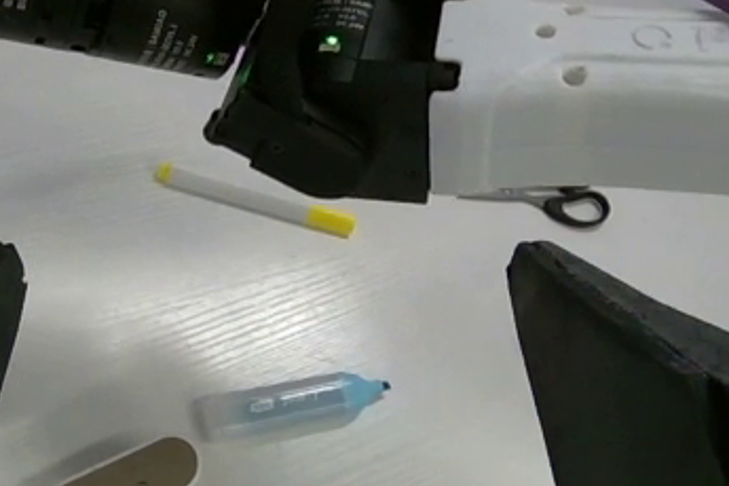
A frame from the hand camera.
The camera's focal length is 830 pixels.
**Hey, if someone wanted to slide the yellow cap @ x=324, y=218 so it lines up with the gripper, would they push it right or left in the photo?**
Left.

**Work out the camera-relative left/right, up/down and forward/back move that takes the yellow cap @ x=324, y=218 to the spot where the white arm segment @ x=639, y=100 is. Report lengths in millimetres.**
90 millimeters to the right, 52 millimeters up and 242 millimeters back.

